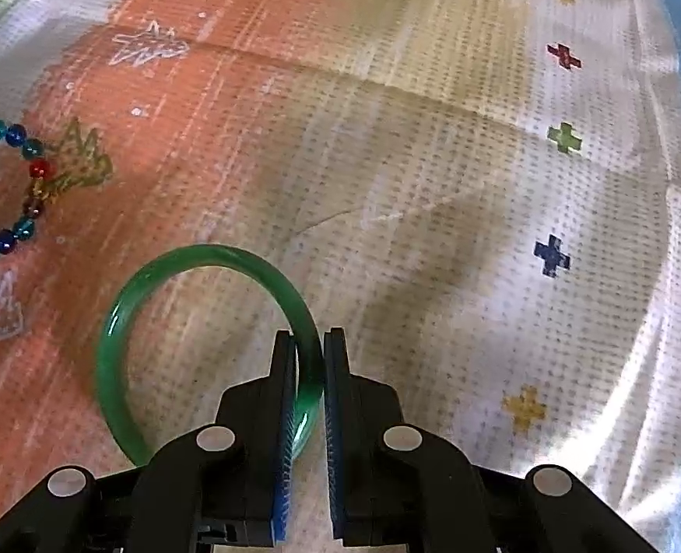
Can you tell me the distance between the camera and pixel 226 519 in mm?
66

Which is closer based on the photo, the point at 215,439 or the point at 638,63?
the point at 215,439

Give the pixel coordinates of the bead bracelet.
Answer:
[31, 211]

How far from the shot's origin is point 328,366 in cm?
10.6

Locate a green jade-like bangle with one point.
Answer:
(134,299)

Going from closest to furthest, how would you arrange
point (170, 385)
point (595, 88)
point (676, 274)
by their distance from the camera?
1. point (170, 385)
2. point (676, 274)
3. point (595, 88)

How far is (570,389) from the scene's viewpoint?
0.146 metres

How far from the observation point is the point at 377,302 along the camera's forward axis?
15.4 centimetres

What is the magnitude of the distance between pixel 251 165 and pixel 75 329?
86 millimetres

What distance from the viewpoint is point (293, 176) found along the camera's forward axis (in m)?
0.168

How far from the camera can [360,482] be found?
74 millimetres

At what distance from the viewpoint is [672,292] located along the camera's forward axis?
160 mm

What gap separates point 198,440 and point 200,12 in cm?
20.2

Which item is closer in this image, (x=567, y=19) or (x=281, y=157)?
(x=281, y=157)

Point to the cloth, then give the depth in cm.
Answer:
[475, 130], 18.0 cm

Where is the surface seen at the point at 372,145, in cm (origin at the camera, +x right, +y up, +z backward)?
(1.2, 4.9, -17.4)

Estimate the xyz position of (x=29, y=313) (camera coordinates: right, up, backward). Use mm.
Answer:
(-109, -15, -143)

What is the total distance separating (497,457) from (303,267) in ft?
0.289

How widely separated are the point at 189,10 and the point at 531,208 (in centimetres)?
18.1

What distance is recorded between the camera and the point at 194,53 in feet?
0.616
